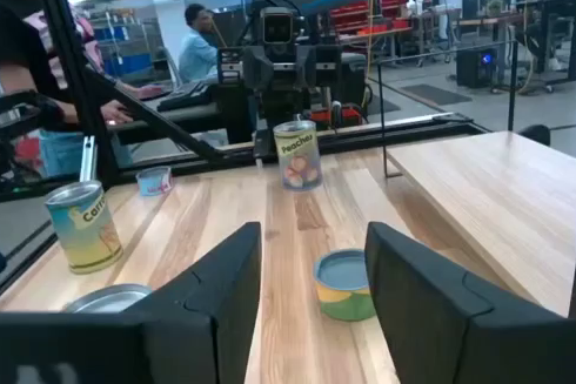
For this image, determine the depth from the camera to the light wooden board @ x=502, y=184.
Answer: Its depth is about 42.5 cm.
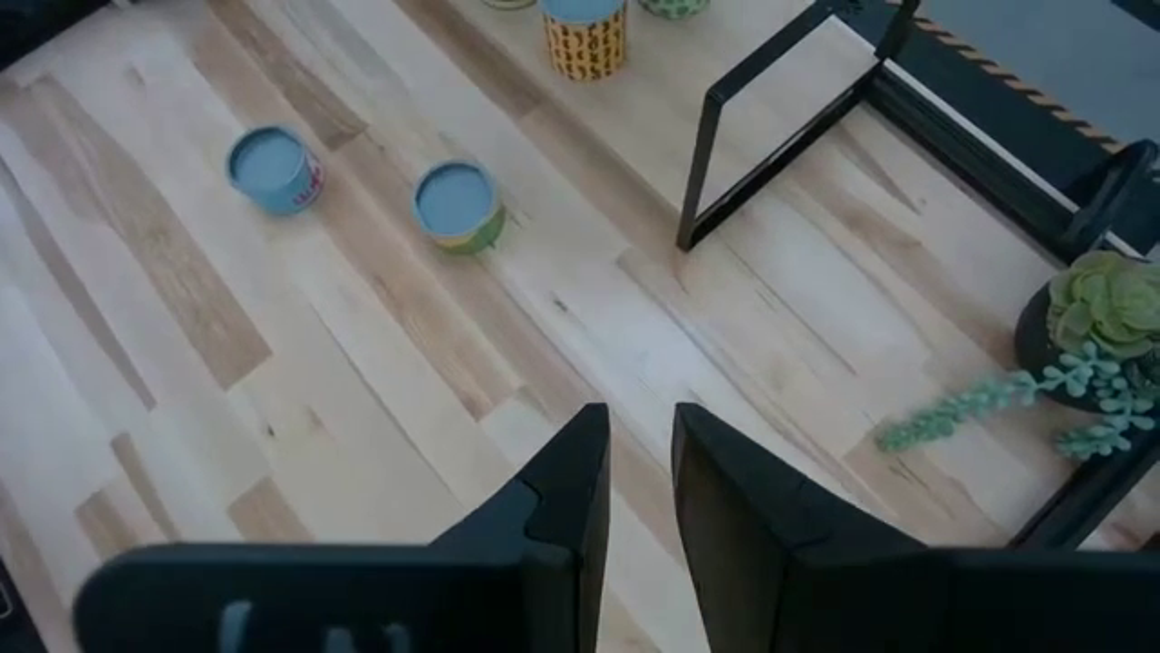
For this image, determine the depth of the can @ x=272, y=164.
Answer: Its depth is about 46.9 cm.
